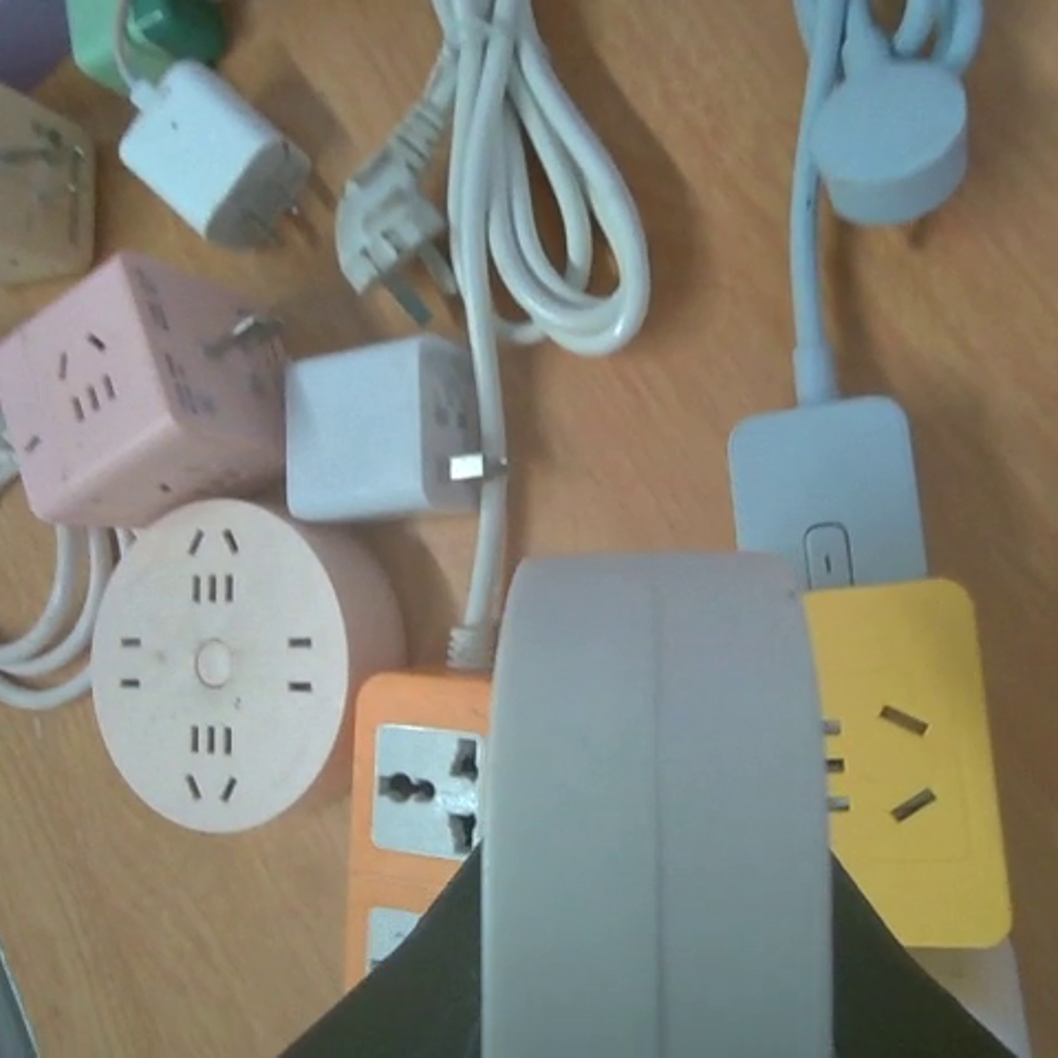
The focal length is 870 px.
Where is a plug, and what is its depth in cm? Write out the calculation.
Pixel: (199, 144)
Opposite edges: (138, 91), (280, 219)
Apparent size = √((280 − 138)² + (219 − 91)²) = 191 px
Actual size ≈ 6.1 cm
Distance = focal length × actual size / apparent size = 870 × 6.1 / 191 = 27.8 cm
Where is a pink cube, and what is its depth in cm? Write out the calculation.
Pixel: (139, 413)
Opposite edges: (107, 263), (179, 503)
Apparent size = √((179 − 107)² + (503 − 263)²) = 251 px
Actual size ≈ 7.1 cm
Distance = focal length × actual size / apparent size = 870 × 7.1 / 251 = 24.6 cm
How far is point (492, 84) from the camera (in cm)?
24.2
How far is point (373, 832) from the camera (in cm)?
23.5
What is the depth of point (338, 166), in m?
0.291
